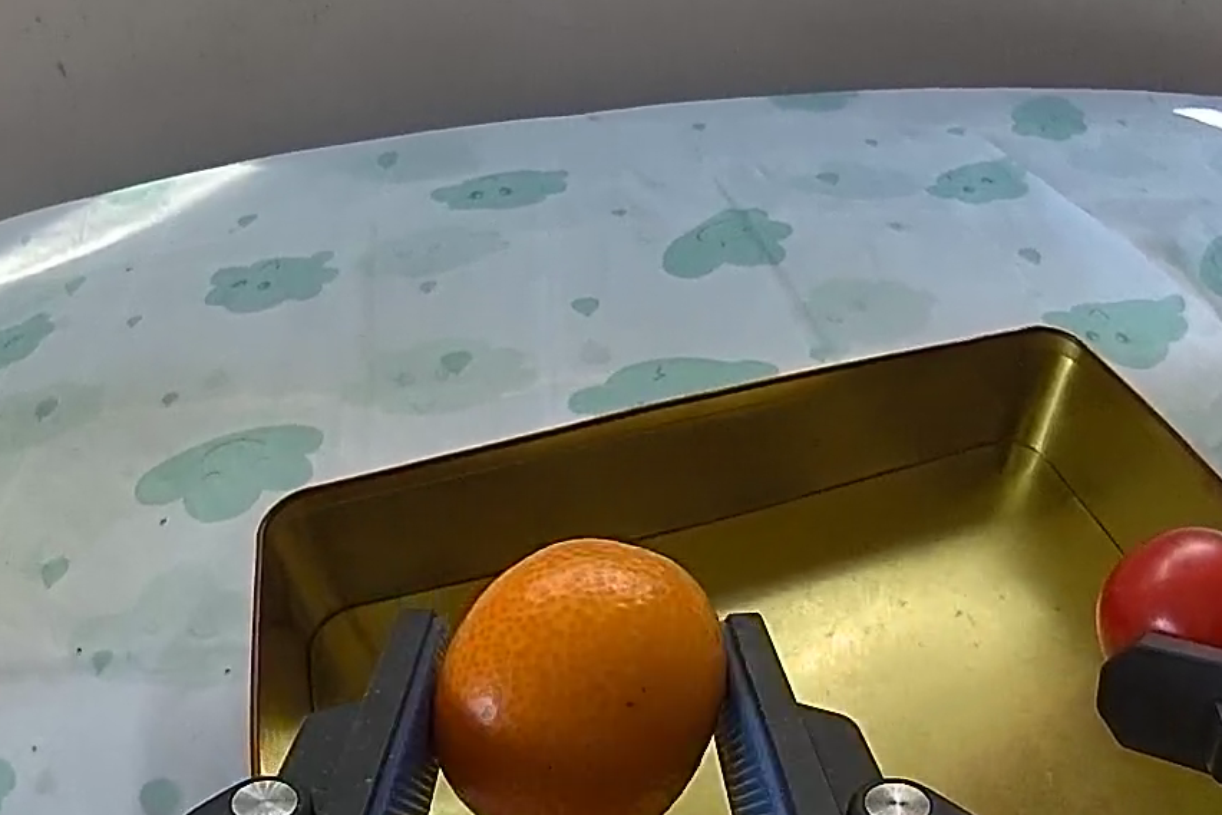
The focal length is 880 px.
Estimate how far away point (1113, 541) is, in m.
0.23
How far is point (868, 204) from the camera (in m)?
0.40
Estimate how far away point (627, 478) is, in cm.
23.7
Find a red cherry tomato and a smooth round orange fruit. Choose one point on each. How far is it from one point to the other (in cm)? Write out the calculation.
Red cherry tomato: at (1189, 583), depth ≈ 11.1 cm
Smooth round orange fruit: at (584, 666), depth ≈ 9.6 cm
Difference in the image plane ≈ 9.4 cm
Depth difference = 11.1 - 9.6 = 1.5 cm
Total distance = √(difference in the image plane² + depth difference²) = √(9.4² + 1.5²) = 9.5 cm
